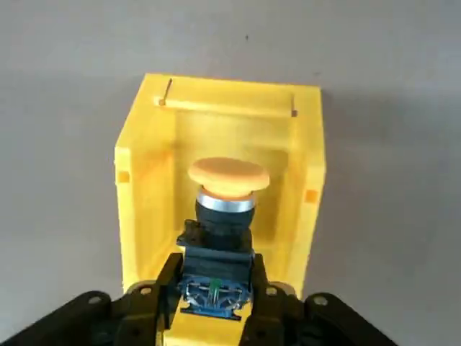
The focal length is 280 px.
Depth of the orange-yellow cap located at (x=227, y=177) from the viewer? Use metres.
0.120 m
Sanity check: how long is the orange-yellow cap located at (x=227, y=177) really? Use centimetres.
3.6 cm
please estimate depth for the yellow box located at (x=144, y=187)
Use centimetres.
17.1 cm
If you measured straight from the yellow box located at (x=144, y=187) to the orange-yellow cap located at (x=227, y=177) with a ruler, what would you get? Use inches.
2.9 in
